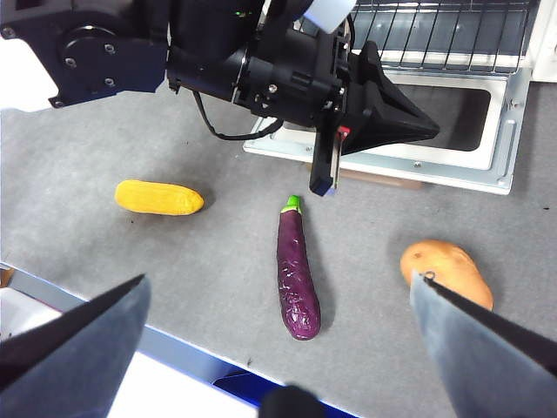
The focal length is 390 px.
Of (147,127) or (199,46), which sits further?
(147,127)

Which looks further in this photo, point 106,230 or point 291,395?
point 106,230

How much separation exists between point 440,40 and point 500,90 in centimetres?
8.6

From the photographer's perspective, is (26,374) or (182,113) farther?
(182,113)

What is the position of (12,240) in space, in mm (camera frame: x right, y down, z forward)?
(-424, 51, 612)

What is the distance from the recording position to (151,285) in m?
0.51

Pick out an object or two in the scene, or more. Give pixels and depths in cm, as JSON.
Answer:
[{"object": "brown potato", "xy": [444, 271], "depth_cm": 35.4}, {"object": "dark-purple eggplant", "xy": [296, 271], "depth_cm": 41.4}, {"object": "yellow corn cob", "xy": [158, 197], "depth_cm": 50.7}]

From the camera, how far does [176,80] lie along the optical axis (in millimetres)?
255

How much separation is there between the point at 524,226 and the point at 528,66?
0.567 ft

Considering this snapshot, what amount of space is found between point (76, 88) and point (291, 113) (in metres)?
0.13

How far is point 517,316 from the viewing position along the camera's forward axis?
0.37 metres

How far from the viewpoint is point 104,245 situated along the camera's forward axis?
55.4 cm

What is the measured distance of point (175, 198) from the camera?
1.642 feet

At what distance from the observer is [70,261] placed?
56.1 centimetres

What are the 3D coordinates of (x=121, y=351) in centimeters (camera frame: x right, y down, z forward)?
(-4.5, 3.9, 10.8)

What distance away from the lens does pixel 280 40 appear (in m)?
0.23

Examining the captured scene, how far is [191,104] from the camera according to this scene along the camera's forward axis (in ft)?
2.02

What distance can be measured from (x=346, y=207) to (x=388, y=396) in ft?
0.67
